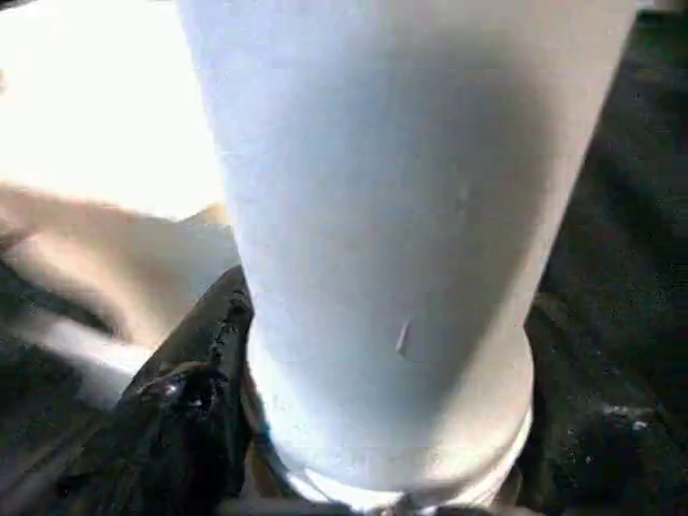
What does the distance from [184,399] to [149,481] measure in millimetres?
11

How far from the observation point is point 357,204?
0.046 m

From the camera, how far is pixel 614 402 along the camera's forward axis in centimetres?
6.2

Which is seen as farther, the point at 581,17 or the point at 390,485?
the point at 390,485

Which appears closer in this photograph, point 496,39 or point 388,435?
point 496,39

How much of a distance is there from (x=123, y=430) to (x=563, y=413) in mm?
64

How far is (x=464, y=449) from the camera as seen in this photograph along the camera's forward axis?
0.216 feet

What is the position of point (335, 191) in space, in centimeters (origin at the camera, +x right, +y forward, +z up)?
(-0.1, 4.6, 0.7)

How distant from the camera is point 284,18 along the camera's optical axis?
39 millimetres

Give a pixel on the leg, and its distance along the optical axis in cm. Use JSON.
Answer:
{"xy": [398, 215], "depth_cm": 4.6}

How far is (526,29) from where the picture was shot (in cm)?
3.8

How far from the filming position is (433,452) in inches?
2.56

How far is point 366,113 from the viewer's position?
0.041 meters

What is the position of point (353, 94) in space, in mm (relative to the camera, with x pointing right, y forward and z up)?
(1, 40, 16)

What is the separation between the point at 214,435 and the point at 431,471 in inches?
1.32

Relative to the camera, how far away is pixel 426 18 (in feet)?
0.125

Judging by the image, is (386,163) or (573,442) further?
(573,442)
